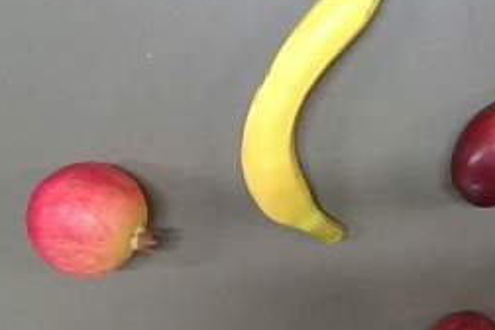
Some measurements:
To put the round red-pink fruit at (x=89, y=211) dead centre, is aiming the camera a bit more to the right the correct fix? no
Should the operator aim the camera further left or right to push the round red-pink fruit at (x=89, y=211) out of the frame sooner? right
